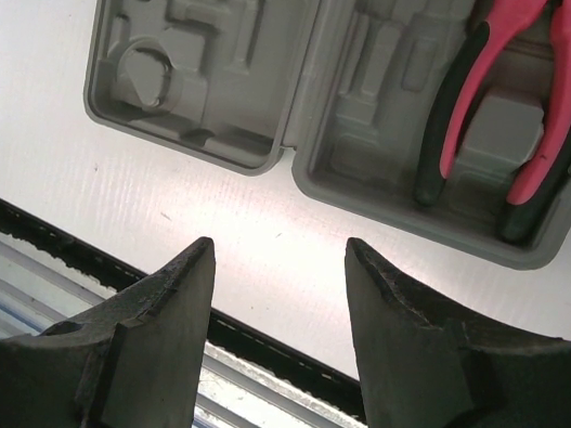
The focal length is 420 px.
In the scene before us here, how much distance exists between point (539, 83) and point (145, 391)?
0.189 m

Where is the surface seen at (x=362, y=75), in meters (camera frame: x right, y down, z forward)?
(0.036, -0.065, 0.195)

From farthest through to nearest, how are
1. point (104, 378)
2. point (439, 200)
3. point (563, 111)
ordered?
point (439, 200)
point (563, 111)
point (104, 378)

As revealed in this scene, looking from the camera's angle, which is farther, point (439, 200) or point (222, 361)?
point (222, 361)

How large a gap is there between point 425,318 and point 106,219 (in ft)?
0.796

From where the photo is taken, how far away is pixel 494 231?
0.190 meters

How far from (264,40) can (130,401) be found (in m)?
0.189

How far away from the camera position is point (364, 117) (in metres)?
0.201

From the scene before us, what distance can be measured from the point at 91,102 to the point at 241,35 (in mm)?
95

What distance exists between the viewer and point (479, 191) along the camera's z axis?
0.193 metres

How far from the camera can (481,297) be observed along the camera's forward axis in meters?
0.212

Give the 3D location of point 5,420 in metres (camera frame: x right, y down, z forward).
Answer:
(-0.027, 0.020, 0.042)

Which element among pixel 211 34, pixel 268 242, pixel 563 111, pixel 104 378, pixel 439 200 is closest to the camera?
pixel 104 378

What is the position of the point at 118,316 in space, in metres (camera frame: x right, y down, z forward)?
(-0.032, 0.020, 0.082)

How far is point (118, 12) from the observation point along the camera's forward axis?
0.229m

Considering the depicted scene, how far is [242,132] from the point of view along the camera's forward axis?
0.229 metres

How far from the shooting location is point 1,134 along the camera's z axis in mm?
291

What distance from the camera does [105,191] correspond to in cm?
27.2

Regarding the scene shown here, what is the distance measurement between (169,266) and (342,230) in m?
0.130

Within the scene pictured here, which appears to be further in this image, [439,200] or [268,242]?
[268,242]

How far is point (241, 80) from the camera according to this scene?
0.729 ft

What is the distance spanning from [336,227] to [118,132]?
147 mm

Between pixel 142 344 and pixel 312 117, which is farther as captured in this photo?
pixel 312 117
